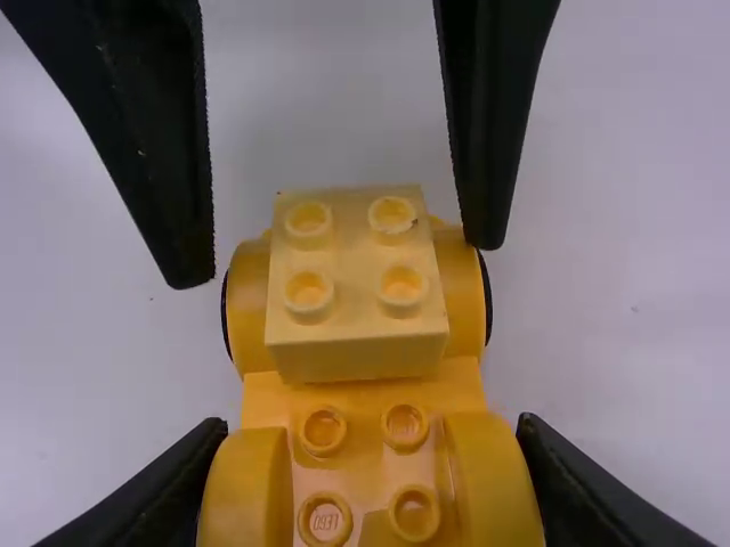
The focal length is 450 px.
Measured only along the gripper's pointing direction, how far away from the fingertips is the pale yellow block @ 356,267 (cm)? -> About 0.7 cm.
